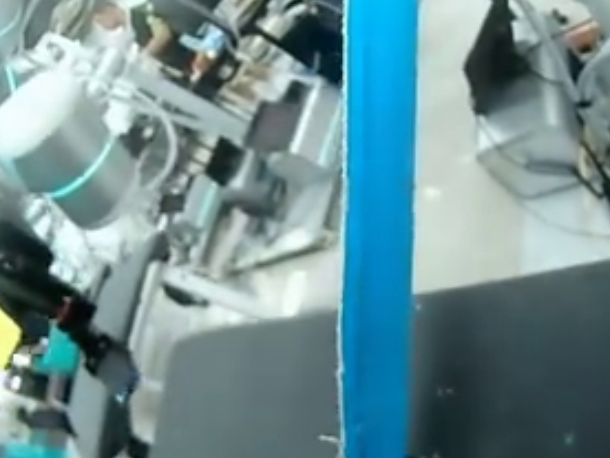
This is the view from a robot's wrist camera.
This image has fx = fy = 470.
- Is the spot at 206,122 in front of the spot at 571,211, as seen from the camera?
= No.
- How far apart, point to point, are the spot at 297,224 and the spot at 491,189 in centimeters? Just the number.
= 99.9
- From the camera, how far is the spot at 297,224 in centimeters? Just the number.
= 210.7
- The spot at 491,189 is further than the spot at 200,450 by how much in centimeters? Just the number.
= 80.3
